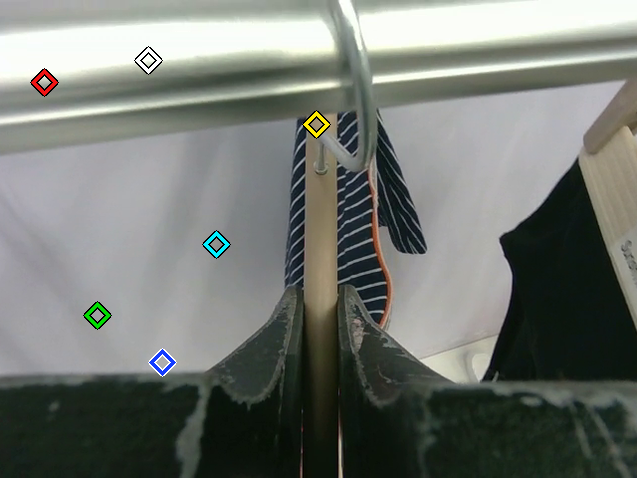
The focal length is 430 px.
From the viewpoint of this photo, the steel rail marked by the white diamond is 8.2 centimetres away.
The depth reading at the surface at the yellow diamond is 13.1 centimetres.
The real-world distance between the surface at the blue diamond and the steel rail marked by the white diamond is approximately 41.1 centimetres.
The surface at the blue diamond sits 43.9 centimetres from the camera.
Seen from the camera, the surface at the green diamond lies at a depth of 36.6 centimetres.
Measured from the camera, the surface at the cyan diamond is 35.6 centimetres away.
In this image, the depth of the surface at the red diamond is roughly 7.9 centimetres.
